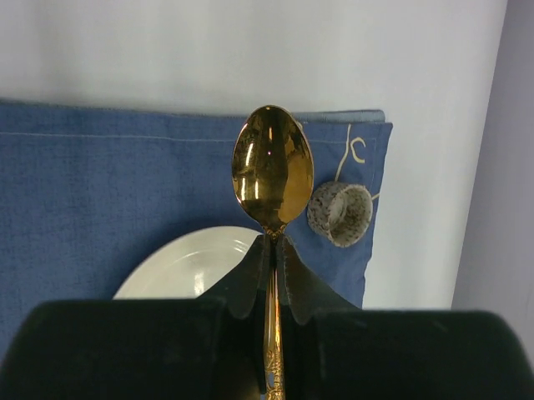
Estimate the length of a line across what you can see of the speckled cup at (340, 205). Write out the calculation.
Physical size ≈ 6.9 cm
Endpoints: (335, 245), (343, 183)
Size in pixels = √((343 - 335)² + (245 - 183)²) = 63 px
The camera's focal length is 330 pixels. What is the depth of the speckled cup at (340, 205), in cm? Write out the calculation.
Distance from the camera = focal length × physical size / size in pixels = 330 × 6.9 / 63 = 36.1 cm
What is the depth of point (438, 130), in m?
0.488
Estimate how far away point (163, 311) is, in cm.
3.3
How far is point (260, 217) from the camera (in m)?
0.134
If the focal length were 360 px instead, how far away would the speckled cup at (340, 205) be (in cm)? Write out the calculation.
Distance from the camera = focal length × physical size / size in pixels = 360 × 6.9 / 63 = 39.4 cm
